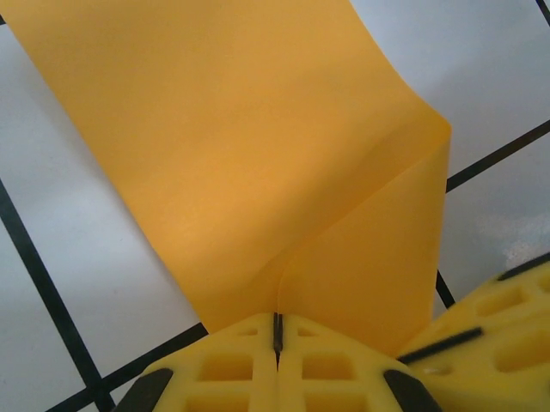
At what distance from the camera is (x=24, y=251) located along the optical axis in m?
0.086

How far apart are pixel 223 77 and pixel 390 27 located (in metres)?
0.063

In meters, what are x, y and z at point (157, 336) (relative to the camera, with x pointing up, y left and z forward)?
(-0.034, 0.031, 0.090)

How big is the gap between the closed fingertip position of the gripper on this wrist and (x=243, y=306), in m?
0.012

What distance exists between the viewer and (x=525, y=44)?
0.428ft

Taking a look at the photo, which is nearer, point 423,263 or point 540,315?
point 540,315

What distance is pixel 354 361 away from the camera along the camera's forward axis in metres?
0.069

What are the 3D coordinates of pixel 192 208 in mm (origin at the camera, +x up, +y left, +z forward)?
(0, 23, 95)

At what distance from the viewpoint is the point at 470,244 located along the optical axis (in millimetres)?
114

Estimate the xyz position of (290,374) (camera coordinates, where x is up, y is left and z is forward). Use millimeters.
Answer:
(-31, -3, 64)

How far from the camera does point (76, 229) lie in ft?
0.292

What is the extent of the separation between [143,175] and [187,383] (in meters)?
0.056

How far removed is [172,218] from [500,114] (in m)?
0.121

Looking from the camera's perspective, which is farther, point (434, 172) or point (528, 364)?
point (434, 172)

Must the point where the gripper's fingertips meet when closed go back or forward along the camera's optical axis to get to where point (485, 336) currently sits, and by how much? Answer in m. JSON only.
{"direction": "back", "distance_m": 0.027}

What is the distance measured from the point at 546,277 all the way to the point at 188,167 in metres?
0.092

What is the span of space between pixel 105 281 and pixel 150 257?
1.3 centimetres

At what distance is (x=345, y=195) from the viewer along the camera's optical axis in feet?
0.342

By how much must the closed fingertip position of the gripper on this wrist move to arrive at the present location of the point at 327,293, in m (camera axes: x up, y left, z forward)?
(0.009, -0.014, 0.005)

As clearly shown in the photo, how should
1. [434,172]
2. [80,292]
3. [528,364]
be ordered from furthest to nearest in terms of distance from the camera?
[434,172] > [80,292] > [528,364]

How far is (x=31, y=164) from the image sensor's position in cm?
8.9

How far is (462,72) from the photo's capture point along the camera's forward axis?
122 millimetres

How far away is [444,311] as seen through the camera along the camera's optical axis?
0.107 meters

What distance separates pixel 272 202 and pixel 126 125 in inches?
1.83

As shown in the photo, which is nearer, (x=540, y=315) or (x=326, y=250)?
(x=540, y=315)

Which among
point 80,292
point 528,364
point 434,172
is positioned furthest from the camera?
point 434,172

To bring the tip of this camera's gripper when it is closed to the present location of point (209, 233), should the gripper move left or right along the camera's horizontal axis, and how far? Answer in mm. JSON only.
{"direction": "left", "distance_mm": 19}
